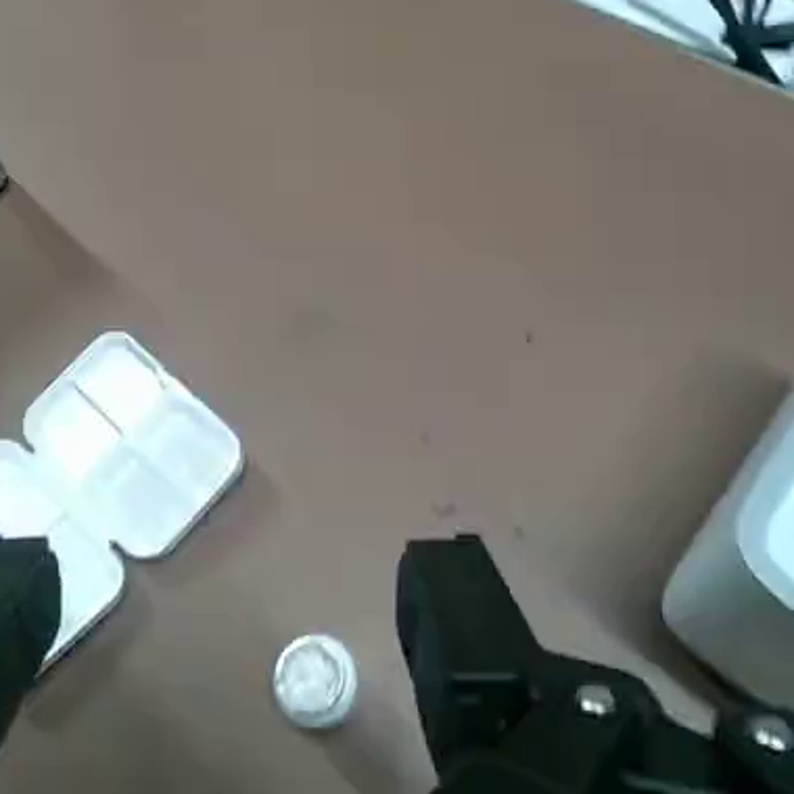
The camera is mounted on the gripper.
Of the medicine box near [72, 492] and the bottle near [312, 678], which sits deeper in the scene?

The medicine box

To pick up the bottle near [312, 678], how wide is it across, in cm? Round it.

Roughly 3 centimetres

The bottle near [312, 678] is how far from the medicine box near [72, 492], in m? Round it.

Roughly 0.15 metres

